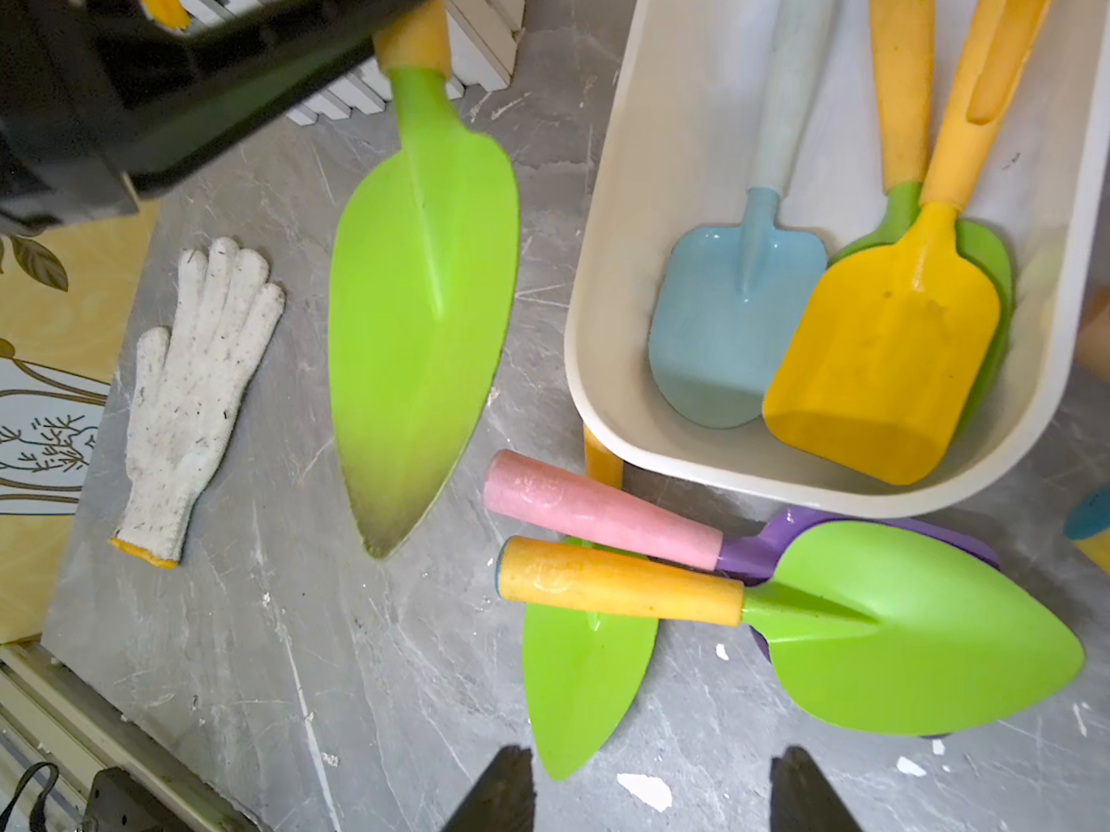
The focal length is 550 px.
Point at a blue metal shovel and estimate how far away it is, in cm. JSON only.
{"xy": [741, 274], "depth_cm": 24.8}
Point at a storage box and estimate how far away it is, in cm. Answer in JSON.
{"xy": [693, 74], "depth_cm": 25.2}
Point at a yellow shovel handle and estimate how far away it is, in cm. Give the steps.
Position in the image: (1011, 44)
Opposite edges: (955, 76), (1011, 97)
Apparent size = √((1011 − 955)² + (97 − 76)²) = 60 px
True size ≈ 2.1 cm
Depth = focal length × true size ÷ apparent size = 550 × 2.1 ÷ 60 = 19.2 cm
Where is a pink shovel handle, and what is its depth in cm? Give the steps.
Position in the image: (536, 493)
Opposite edges: (486, 476), (718, 553)
Apparent size = √((718 − 486)² + (553 − 476)²) = 244 px
True size ≈ 10.0 cm
Depth = focal length × true size ÷ apparent size = 550 × 10.0 ÷ 244 = 22.5 cm
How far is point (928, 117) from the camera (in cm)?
22.0
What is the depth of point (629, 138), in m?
0.223
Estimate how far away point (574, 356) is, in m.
0.212
